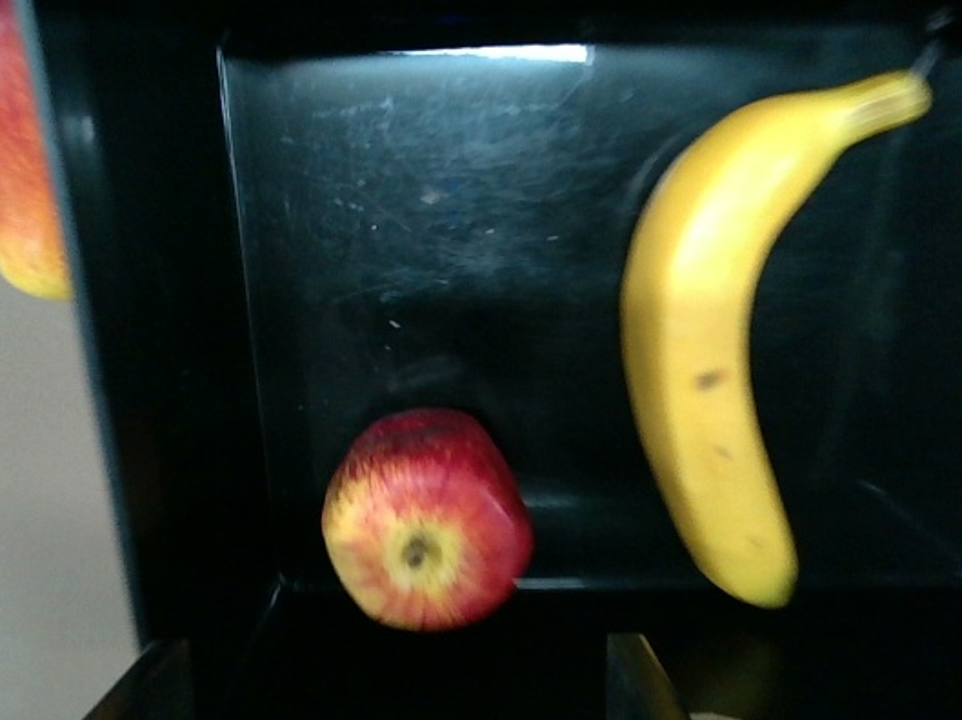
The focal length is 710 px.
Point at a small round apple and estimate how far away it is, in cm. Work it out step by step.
Pixel: (424, 522)
Opposite edges: (385, 419), (462, 625)
Size in pixels = sqrt((462 - 385)**2 + (625 - 419)**2) = 220 px
Actual size ~ 7.4 cm
Distance = focal length * actual size / size in pixels = 710 * 7.4 / 220 = 23.9 cm
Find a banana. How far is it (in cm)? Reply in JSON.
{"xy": [715, 215], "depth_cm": 21.8}
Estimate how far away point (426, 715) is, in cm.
23.3
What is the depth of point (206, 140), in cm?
22.9
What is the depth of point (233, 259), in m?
0.251
